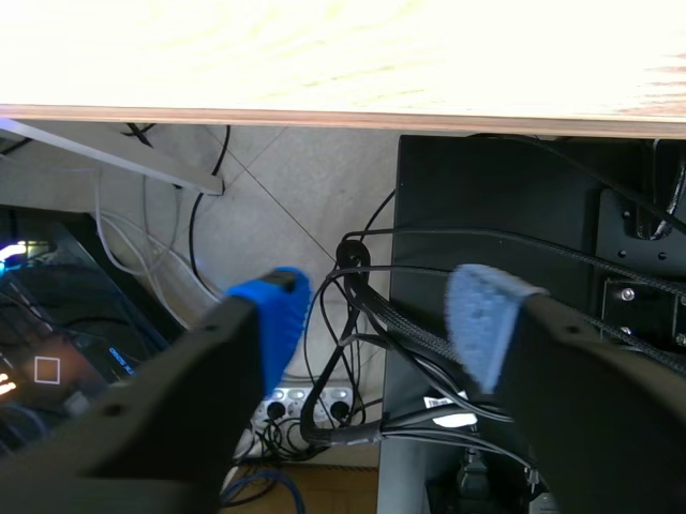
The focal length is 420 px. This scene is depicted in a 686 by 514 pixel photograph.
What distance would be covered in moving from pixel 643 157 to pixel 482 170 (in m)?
0.123

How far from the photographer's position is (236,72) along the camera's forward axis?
0.399 feet

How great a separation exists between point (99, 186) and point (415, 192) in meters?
0.801

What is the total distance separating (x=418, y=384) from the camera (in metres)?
0.355

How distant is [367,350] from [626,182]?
584 mm

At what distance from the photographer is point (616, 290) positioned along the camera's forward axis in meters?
0.328

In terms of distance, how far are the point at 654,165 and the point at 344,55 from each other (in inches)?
12.09

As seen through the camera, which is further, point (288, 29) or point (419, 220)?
point (419, 220)

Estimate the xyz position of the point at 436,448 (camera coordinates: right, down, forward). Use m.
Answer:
(0.078, 0.157, 0.362)

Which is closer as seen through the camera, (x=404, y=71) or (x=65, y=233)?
(x=404, y=71)

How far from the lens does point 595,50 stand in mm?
114

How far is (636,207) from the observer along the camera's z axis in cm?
32.5

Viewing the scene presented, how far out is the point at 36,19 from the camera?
0.125 metres

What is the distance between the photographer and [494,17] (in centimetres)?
11.6

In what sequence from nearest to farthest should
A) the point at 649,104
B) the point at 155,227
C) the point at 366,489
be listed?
the point at 649,104, the point at 366,489, the point at 155,227

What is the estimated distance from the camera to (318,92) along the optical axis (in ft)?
0.395

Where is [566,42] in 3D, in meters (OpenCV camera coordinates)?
(0.061, -0.062, 0.115)

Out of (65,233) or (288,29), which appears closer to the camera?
(288,29)

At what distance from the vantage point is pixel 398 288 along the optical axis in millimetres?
360

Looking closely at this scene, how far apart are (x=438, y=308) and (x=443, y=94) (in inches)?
10.23

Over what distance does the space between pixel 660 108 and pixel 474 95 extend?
50mm

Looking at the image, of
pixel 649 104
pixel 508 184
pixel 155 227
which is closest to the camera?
pixel 649 104

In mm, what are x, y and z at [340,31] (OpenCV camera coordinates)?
(-2, -67, 119)
